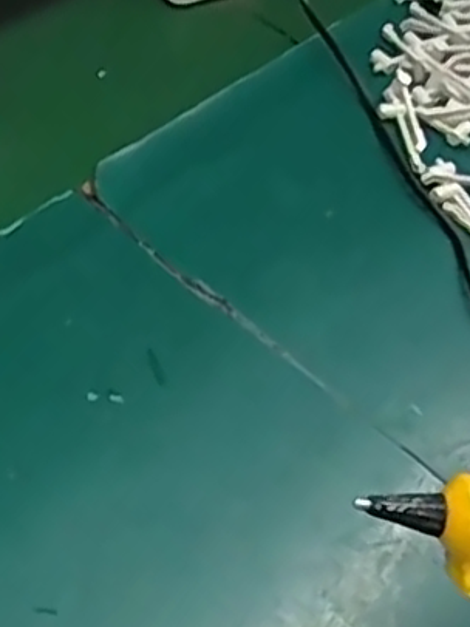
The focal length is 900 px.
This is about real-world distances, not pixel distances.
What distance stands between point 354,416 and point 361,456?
0.077 ft

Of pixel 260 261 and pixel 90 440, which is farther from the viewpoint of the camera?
pixel 260 261

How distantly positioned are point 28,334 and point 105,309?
0.046 m

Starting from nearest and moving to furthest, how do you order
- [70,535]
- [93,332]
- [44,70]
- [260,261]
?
[70,535]
[93,332]
[260,261]
[44,70]

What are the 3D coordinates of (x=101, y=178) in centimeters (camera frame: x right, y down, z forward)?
(-8.3, -8.4, 55.4)

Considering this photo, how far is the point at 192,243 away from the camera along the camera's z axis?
0.532 meters

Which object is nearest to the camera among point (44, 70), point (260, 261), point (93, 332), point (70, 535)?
point (70, 535)

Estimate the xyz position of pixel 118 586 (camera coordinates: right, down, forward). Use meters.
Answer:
(-0.053, 0.123, 0.406)

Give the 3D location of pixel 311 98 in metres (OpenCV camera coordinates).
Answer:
(0.052, -0.147, 0.615)

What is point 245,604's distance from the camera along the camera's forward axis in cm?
40.7

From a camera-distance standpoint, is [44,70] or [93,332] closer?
[93,332]

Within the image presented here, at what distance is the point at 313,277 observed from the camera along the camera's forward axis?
53.6 centimetres

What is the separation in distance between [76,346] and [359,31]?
0.343 m

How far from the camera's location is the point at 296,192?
1.882ft

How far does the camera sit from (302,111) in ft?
1.994

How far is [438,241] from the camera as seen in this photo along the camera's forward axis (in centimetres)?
56.0

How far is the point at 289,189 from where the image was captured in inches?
22.60

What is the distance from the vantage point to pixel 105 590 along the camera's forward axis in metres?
0.404

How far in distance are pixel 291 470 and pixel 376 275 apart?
5.70 inches

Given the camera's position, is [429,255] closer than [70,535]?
No

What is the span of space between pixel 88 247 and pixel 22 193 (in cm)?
31.7

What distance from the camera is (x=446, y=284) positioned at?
0.539m

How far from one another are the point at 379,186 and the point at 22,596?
1.092ft
